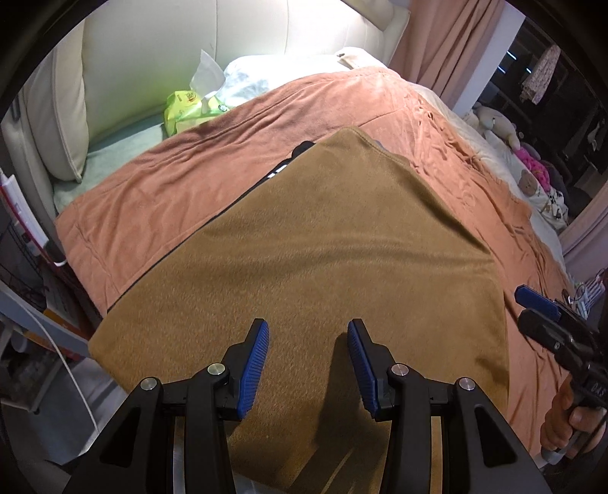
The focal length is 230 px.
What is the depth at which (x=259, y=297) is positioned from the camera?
12.5 centimetres

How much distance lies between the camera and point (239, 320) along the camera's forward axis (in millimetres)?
115

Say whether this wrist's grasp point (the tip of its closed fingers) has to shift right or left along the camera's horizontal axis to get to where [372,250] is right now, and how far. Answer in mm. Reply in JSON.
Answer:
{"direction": "right", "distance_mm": 50}

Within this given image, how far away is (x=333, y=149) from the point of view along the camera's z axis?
215 millimetres

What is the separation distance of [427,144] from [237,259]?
1.967ft

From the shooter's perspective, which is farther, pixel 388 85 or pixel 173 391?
pixel 388 85

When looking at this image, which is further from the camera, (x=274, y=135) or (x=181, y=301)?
(x=274, y=135)

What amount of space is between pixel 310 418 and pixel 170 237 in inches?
7.65

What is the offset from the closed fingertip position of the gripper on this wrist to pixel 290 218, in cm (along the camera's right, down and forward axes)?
(-1.0, -6.5, 3.3)

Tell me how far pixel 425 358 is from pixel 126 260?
25.2 cm

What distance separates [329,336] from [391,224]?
4.59 inches

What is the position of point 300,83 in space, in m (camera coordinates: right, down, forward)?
(-0.008, -0.306, 0.313)

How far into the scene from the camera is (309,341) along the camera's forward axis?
0.389ft

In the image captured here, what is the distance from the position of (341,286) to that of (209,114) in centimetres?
29.9

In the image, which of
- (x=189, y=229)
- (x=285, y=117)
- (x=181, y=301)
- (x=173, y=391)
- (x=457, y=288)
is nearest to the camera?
(x=173, y=391)

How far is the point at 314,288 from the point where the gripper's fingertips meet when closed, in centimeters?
2.1

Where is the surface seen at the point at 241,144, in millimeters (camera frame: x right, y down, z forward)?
(-93, -172, 299)

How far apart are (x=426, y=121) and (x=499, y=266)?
42.7 cm

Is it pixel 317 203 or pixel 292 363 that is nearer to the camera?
pixel 292 363

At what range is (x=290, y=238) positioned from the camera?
0.15m

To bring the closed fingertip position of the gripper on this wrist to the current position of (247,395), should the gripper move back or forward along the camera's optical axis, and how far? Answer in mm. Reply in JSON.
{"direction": "back", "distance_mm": 59}

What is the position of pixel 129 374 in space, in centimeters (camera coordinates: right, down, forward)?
(-8.9, 5.7, 8.2)

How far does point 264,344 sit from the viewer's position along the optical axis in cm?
10.6

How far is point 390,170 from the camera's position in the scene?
23.0 centimetres

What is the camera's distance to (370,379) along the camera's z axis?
7.4 cm

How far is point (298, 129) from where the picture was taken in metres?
0.32

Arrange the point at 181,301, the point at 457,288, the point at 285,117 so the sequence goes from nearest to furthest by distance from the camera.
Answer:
the point at 181,301, the point at 457,288, the point at 285,117
